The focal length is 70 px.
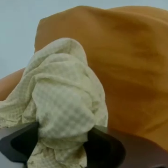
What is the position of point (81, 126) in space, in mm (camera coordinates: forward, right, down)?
(61, 0, 40)

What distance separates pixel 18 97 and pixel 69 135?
8.8 cm

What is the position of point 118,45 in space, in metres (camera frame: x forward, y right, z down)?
(0.084, 0.044, -0.046)

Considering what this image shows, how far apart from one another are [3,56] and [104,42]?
1.05 metres

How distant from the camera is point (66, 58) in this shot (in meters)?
0.08

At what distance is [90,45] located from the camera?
0.313 feet

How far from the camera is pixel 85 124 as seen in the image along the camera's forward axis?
0.06 m

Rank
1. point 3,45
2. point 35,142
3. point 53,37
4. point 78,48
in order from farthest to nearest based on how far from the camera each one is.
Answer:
point 3,45 → point 53,37 → point 78,48 → point 35,142

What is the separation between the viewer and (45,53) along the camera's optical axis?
8.3 centimetres

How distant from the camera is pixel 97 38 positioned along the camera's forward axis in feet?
0.30

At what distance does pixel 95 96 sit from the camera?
76mm

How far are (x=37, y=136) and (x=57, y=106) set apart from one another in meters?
0.05

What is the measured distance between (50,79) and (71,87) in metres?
0.03

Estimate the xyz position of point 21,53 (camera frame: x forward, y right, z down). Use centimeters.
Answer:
(62.6, -75.3, -42.1)

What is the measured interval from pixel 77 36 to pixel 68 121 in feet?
0.39

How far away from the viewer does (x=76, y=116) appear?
61 mm

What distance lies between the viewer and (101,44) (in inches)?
3.58

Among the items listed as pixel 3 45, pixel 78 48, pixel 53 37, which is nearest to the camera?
pixel 78 48

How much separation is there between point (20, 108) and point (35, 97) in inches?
1.72

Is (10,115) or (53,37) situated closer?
(10,115)

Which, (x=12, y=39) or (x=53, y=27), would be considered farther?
(x=12, y=39)

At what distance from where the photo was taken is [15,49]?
1.806 feet

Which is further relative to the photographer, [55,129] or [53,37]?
[53,37]
